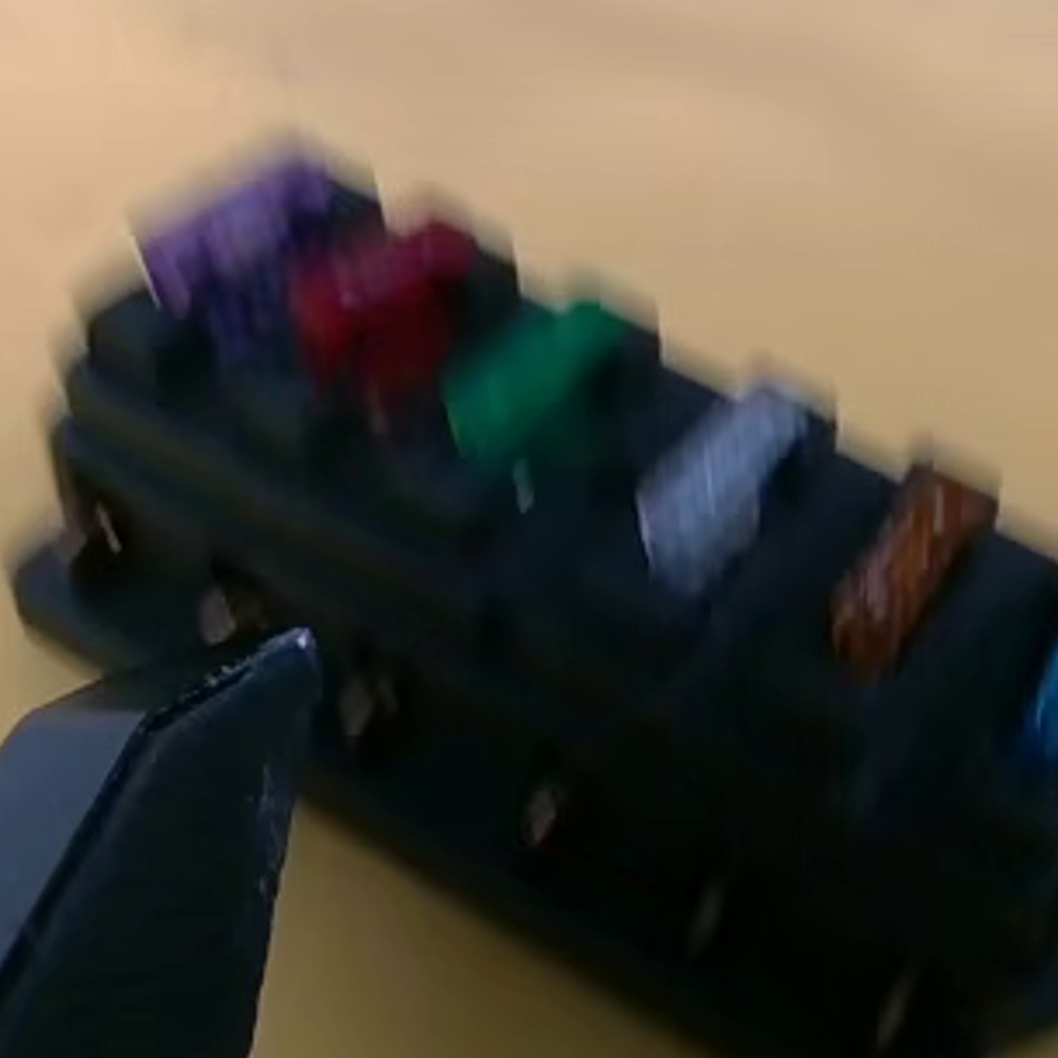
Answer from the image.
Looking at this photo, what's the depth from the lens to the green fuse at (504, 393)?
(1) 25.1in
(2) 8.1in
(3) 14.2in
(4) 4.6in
(4) 4.6in
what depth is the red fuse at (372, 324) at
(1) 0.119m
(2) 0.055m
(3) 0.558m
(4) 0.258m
(1) 0.119m
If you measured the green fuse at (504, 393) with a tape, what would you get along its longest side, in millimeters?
17mm
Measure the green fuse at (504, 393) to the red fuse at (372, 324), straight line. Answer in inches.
0.5in
